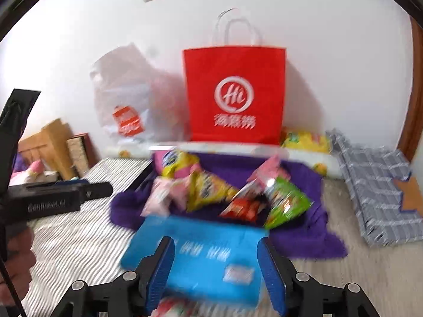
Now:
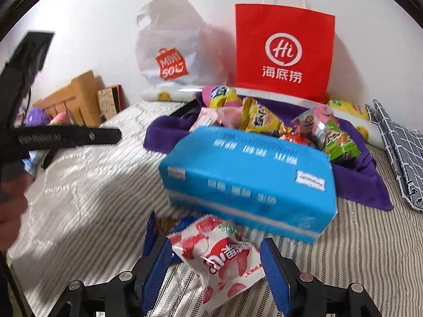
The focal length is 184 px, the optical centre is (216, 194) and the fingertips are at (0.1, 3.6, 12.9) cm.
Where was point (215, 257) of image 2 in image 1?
out of view
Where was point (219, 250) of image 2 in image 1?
out of view
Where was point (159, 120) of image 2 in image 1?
[116, 198]
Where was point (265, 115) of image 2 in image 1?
[211, 186]
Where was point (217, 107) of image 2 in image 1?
[168, 176]
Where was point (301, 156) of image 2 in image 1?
[235, 246]
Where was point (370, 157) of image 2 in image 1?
[321, 210]
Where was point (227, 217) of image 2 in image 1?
[179, 295]
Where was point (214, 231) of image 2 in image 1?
[168, 313]
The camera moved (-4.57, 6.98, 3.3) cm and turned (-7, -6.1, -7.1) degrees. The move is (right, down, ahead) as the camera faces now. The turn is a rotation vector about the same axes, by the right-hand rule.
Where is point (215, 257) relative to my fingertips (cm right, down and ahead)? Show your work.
Match in image 1: out of view, so can't triangulate
Depth by eye ~ 13.0 cm
Right of the camera ~ 0.0 cm
Down from the camera ~ 4.6 cm
From the fingertips = (right, down, depth) - fingertips = (0.0, 4.6, 13.0) - (0.1, 3.6, 12.9) = (-0.1, 1.0, 0.1) cm
Is that point where the fingertips would close? yes
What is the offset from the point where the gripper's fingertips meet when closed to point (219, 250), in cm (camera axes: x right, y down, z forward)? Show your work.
Match in image 1: out of view, so can't triangulate
Depth by eye ~ 13.3 cm
Right of the camera ~ 0.2 cm
Down from the camera ~ 4.2 cm
From the fingertips = (right, down, depth) - fingertips = (0.2, 4.2, 13.3) - (0.1, 3.6, 12.9) = (0.1, 0.6, 0.4) cm
Is that point where the fingertips would close? yes
